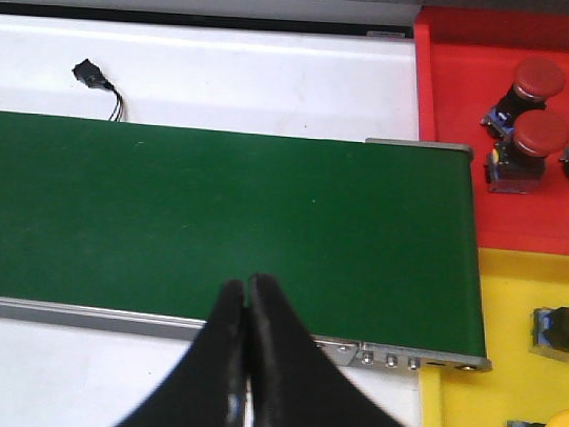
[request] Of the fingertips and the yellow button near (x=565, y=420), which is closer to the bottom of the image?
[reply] the yellow button near (x=565, y=420)
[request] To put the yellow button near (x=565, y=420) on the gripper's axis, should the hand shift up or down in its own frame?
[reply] down
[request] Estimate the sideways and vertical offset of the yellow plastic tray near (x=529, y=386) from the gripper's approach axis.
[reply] right by 194 mm; down by 191 mm
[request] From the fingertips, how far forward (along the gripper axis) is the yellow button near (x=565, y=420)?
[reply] 121 mm
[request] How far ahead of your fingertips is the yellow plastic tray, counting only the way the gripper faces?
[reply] 185 mm
